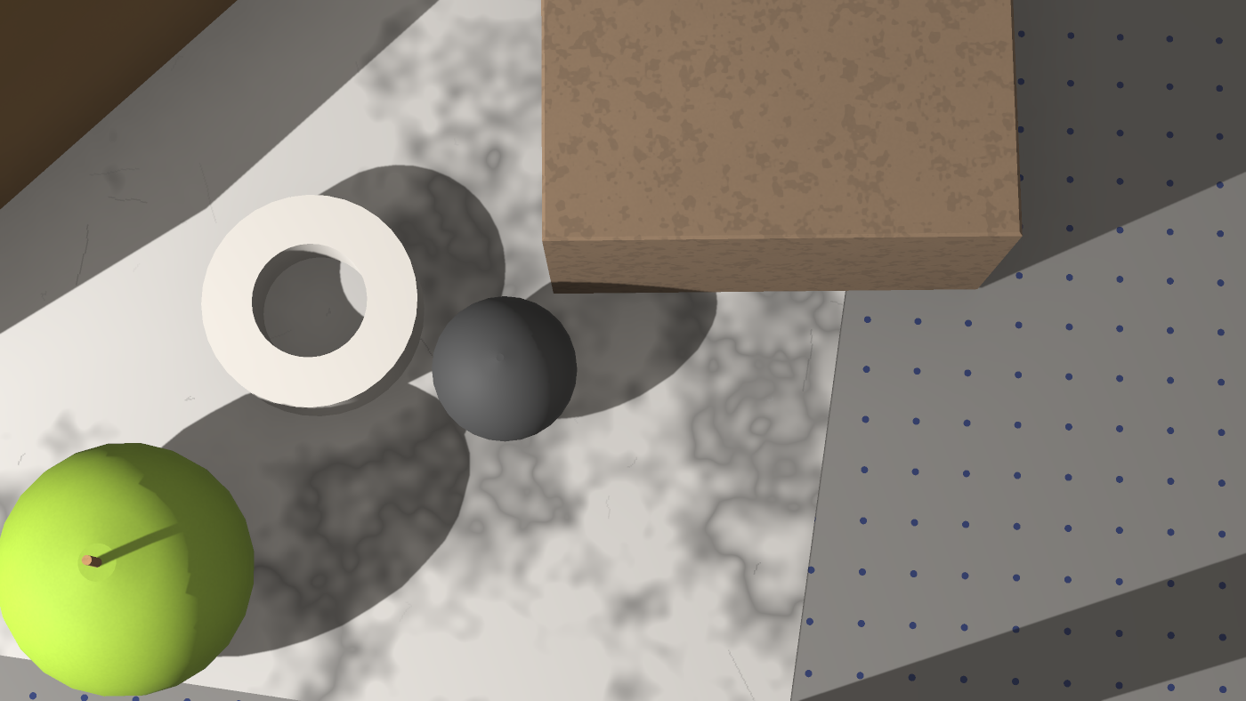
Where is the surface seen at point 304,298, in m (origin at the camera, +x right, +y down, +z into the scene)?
(-0.091, -0.015, 0.610)

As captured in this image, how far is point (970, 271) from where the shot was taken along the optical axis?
0.58 metres

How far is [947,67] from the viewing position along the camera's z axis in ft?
1.78

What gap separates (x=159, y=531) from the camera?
541mm

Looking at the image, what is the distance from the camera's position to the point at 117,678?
547mm

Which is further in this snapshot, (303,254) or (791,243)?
(303,254)

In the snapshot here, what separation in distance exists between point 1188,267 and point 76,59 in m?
0.32

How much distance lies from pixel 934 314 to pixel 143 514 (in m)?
0.23

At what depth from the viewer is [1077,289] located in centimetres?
60.9

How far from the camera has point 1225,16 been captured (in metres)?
0.62

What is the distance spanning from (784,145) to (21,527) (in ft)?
0.71

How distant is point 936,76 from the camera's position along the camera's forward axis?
1.780ft

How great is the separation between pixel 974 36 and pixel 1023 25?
83mm

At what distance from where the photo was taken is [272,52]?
0.62 m

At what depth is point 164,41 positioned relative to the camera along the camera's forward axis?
60.8 centimetres

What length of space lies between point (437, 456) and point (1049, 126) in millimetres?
200

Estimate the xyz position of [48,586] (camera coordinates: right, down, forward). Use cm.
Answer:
(-14.5, 6.0, 53.8)

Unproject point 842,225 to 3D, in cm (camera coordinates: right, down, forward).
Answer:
(5.5, -3.1, 53.7)

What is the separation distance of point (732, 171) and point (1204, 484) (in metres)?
0.17

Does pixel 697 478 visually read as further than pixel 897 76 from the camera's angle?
Yes
